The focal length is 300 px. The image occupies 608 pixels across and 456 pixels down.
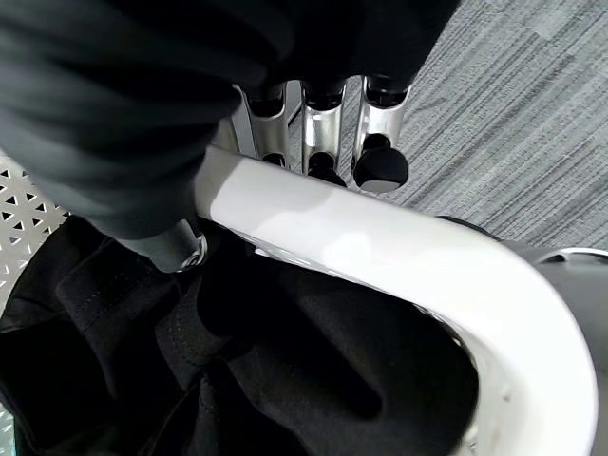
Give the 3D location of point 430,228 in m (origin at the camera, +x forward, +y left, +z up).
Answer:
(0.069, -0.033, 0.003)

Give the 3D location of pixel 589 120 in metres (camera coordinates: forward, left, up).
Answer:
(0.485, -0.491, 0.200)

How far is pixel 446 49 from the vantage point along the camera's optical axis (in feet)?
1.870

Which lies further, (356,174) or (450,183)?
(450,183)

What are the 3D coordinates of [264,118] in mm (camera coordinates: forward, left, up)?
(123, 10, 51)

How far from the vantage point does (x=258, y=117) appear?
0.122m

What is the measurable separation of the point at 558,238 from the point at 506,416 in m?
0.603

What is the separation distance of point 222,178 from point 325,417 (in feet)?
0.241

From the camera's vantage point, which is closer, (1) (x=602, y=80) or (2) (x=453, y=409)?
(2) (x=453, y=409)

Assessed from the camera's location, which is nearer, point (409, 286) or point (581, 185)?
point (409, 286)

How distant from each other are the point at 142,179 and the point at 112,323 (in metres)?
0.085

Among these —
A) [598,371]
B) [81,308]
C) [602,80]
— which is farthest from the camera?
[602,80]

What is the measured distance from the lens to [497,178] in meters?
0.546

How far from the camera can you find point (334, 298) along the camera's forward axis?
9.6 cm

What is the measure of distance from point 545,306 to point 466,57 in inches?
26.27

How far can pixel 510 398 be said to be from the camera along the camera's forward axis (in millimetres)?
70

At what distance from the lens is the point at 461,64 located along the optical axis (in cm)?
56.1

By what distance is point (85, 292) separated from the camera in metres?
0.121

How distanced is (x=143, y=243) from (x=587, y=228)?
675 mm

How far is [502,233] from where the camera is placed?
546 mm

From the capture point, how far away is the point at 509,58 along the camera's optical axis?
52.8 cm

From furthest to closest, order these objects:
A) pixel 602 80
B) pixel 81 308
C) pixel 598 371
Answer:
pixel 602 80 → pixel 81 308 → pixel 598 371

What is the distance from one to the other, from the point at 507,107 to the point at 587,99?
0.370 feet
